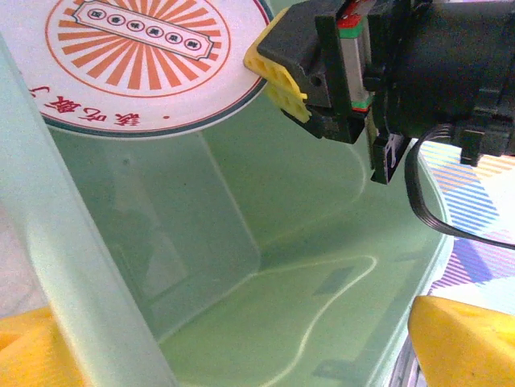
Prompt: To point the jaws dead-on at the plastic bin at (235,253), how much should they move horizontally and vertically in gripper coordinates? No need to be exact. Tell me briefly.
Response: It's 0.02m left and 0.13m down in the gripper's frame.

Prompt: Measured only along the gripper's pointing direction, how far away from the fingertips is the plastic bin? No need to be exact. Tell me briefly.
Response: The plastic bin is 0.21m ahead.

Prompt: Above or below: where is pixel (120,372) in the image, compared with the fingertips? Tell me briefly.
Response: In the image, pixel (120,372) is below the fingertips.

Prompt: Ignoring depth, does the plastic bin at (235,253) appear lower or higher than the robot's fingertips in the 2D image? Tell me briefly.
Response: The plastic bin at (235,253) is higher in the 2D image.

